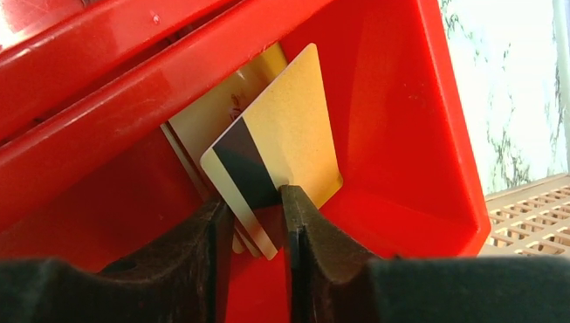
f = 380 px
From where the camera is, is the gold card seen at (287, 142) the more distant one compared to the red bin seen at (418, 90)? yes
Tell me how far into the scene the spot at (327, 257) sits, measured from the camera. 3.1 in
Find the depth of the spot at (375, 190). 6.9 in
